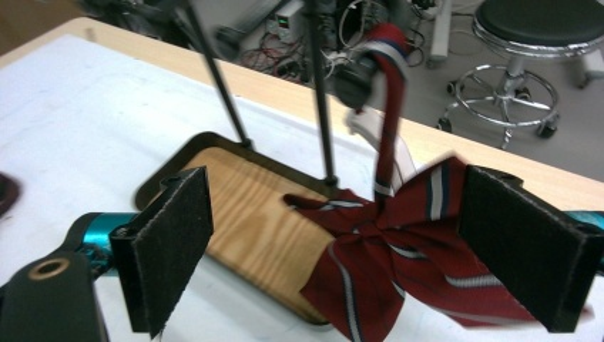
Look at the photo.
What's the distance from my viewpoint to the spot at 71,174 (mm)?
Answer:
329
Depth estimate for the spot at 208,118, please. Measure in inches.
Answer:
14.2
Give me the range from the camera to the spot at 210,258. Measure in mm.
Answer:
252
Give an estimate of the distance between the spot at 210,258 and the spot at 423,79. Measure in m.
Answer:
1.357
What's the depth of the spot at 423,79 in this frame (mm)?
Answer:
1365
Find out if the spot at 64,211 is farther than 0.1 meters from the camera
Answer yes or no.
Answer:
yes
